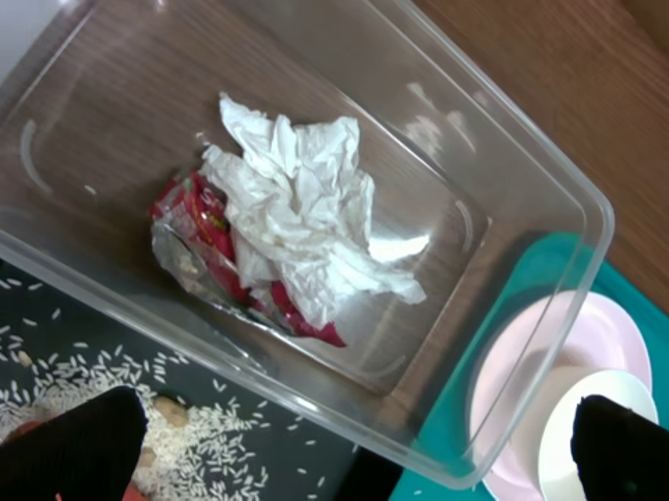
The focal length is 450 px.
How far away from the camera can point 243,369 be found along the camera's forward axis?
211 millimetres

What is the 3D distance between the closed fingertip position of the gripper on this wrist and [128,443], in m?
0.05

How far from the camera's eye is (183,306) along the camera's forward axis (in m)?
0.27

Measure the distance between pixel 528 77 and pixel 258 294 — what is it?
277mm

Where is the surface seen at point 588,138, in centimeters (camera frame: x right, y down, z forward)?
(21.9, -9.7, 37.7)

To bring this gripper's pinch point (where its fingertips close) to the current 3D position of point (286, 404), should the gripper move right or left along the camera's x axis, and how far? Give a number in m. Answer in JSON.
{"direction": "left", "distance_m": 0.026}

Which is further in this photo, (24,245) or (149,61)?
(149,61)

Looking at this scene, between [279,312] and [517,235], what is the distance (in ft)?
0.67

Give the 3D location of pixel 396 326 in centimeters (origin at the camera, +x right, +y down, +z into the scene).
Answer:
(4.5, 5.5, 32.7)

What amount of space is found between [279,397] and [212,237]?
0.09 meters

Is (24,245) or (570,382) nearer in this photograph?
(24,245)

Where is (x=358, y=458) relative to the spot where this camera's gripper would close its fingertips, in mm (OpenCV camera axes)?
(13, 114, 226)

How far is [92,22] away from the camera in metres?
0.26

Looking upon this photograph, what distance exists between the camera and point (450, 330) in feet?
1.11

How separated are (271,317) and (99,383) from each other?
4.23 inches

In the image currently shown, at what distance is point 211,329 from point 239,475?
0.10 m

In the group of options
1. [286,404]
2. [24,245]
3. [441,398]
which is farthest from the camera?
[441,398]

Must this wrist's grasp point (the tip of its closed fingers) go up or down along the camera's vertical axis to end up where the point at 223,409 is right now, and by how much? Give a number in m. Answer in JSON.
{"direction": "down", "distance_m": 0.067}

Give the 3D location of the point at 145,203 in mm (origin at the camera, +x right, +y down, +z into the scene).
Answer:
(-111, -28, 274)

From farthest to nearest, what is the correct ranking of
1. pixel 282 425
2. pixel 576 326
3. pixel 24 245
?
pixel 576 326 → pixel 282 425 → pixel 24 245

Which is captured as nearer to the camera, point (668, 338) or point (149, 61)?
point (149, 61)

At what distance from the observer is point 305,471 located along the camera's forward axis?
309 millimetres

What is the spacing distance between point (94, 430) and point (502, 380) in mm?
303

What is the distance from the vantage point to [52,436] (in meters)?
0.07

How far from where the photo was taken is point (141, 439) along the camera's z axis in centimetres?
9.9

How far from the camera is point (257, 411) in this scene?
0.30 m

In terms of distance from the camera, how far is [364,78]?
0.938 ft
